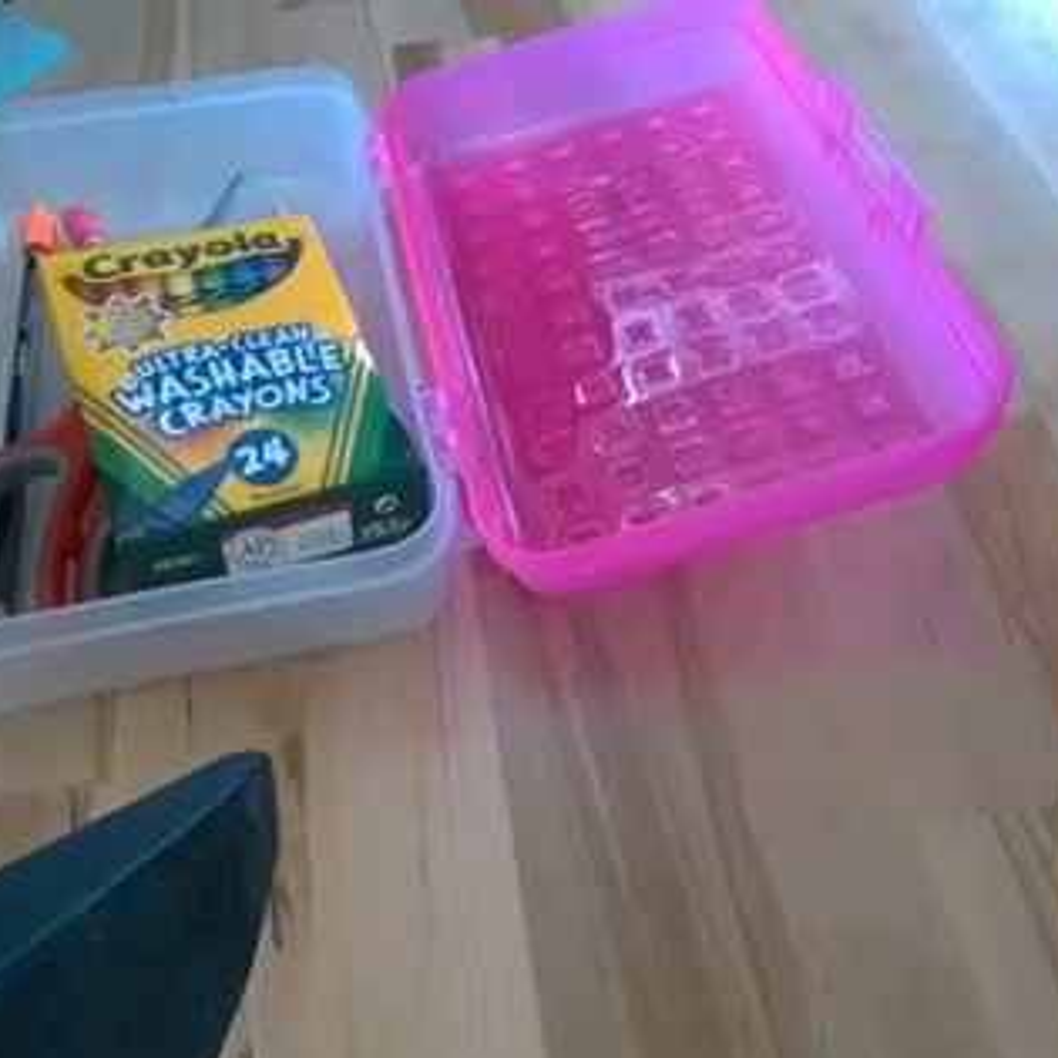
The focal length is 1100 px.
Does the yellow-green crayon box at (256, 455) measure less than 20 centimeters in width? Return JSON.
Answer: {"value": true}
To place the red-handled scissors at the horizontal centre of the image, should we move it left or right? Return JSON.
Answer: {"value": "right"}
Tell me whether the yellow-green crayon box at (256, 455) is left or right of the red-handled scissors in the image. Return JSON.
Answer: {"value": "right"}
